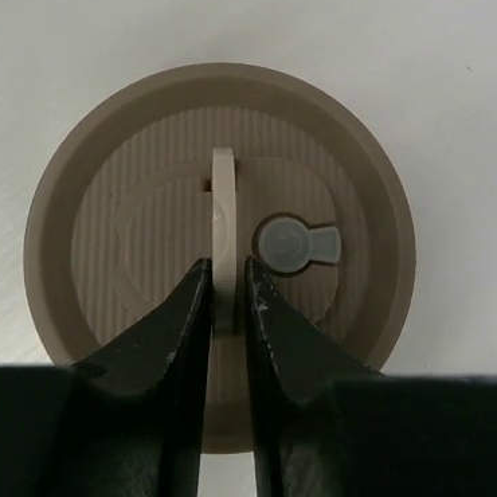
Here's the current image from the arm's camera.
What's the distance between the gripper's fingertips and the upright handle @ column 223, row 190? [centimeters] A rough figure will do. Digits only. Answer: 3
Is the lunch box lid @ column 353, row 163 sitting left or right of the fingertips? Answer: right
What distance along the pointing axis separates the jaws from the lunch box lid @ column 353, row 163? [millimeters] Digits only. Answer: 32
